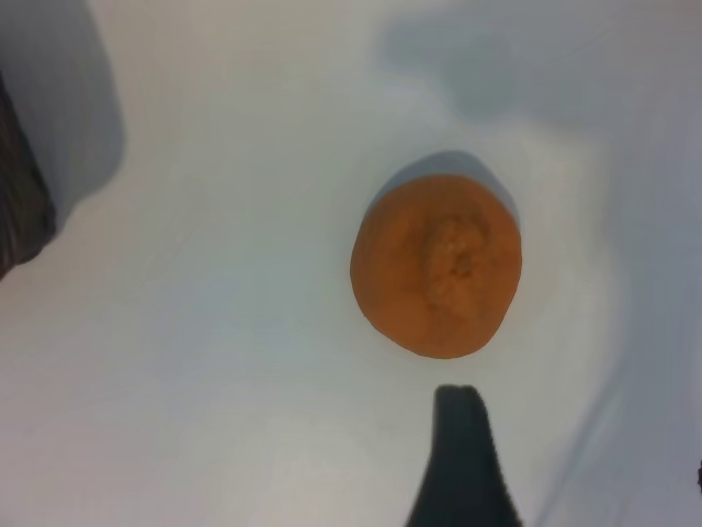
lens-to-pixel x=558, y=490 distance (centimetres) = 35
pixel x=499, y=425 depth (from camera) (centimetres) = 35
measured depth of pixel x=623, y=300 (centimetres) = 35
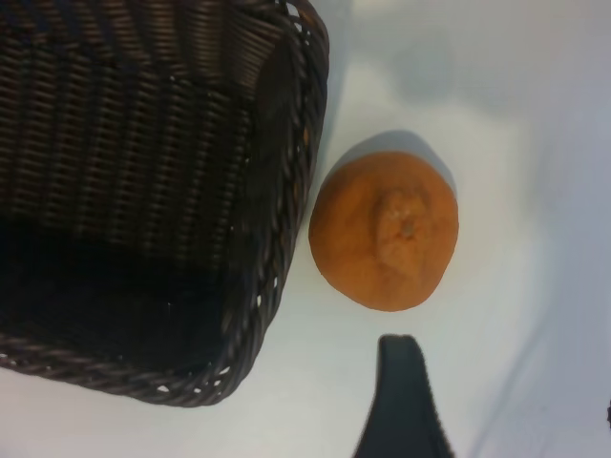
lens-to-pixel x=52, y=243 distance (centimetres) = 30
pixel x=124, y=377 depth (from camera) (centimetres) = 22
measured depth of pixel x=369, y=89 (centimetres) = 34
